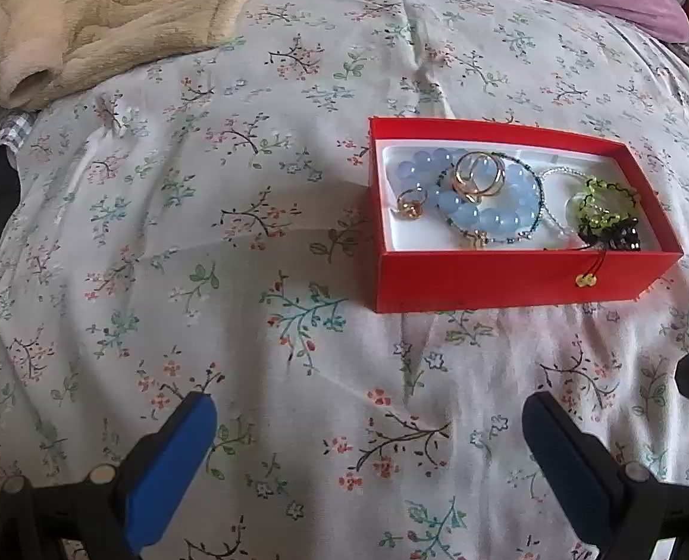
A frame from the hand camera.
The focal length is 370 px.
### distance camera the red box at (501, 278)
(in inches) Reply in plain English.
The camera is 6.5 inches from the red box at (501, 278).

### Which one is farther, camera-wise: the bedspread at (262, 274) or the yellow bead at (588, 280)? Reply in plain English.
The bedspread sits farther back.

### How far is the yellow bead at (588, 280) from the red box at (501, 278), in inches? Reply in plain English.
About 2.0 inches, straight-line.

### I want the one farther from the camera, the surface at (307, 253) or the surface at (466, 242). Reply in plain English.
The surface at (307, 253) is further away.

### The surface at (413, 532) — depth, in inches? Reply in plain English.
Depth: 5.4 inches.

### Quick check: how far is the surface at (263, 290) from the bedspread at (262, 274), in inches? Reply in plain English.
It comes to 0.4 inches.

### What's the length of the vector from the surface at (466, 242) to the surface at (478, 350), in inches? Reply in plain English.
Approximately 2.3 inches.

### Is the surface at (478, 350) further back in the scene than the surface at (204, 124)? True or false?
False.

